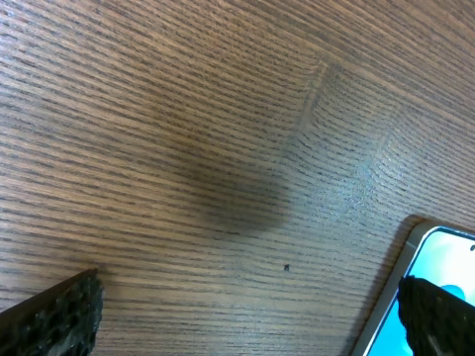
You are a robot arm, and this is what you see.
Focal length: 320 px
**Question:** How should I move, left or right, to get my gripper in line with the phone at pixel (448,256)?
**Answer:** The answer is right.

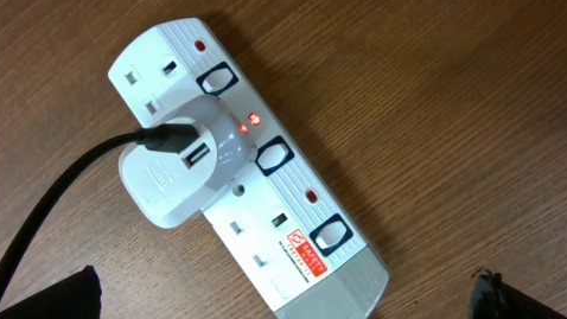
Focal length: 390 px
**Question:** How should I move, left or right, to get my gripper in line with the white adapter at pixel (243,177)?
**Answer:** The answer is left.

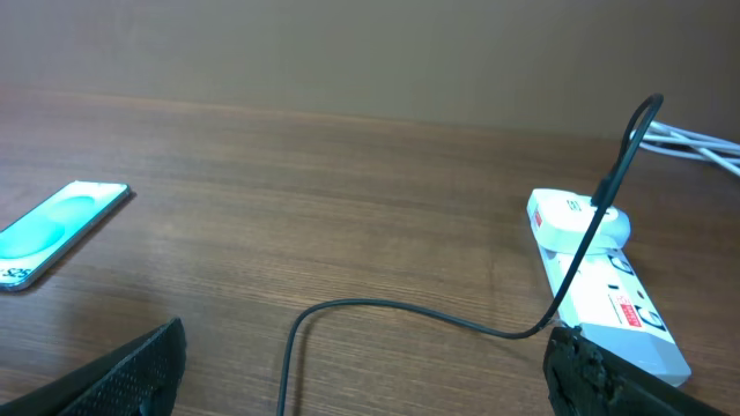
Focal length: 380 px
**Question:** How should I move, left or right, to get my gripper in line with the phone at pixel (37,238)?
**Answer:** The answer is left.

